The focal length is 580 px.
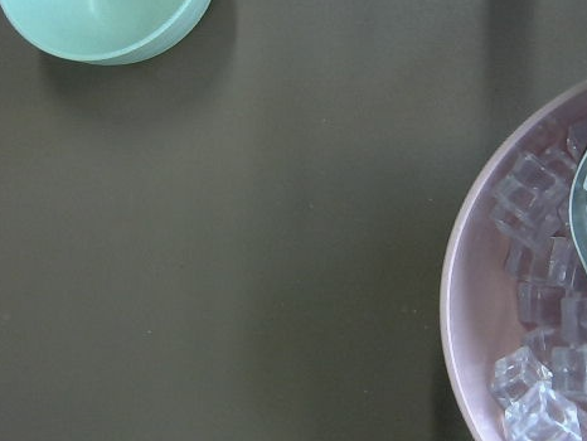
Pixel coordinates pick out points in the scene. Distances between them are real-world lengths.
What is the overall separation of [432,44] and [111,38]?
0.647ft

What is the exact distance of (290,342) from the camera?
0.343 meters

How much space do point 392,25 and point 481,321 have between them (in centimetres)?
17.7

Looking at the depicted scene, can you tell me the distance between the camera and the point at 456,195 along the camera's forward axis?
324mm

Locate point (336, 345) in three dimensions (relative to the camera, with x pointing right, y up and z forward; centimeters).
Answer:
(2.5, -7.2, 33.6)

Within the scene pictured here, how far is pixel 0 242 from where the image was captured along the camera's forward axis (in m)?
0.390

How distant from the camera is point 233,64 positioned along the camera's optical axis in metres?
0.359

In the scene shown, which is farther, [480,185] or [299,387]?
[299,387]

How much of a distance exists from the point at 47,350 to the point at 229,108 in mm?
192

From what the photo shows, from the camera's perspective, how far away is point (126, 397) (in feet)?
1.196

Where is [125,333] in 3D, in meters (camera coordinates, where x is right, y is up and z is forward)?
(-0.104, -0.069, 0.367)

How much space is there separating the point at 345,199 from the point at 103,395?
192 millimetres

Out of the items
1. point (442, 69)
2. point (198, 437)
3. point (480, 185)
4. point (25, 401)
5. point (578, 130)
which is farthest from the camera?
point (25, 401)

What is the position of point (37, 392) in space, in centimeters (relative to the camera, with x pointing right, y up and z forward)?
(-16.2, -10.8, 37.9)

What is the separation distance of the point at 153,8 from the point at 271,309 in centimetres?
20.2

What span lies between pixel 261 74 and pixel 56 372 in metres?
0.227

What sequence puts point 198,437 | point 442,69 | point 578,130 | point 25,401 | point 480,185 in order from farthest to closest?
point 25,401
point 198,437
point 442,69
point 578,130
point 480,185

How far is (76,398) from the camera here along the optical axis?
14.65 inches

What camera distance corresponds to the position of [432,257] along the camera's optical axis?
1.069 feet

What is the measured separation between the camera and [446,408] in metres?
0.320

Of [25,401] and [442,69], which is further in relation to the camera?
[25,401]

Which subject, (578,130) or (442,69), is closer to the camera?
(578,130)

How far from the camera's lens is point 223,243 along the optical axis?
1.164ft
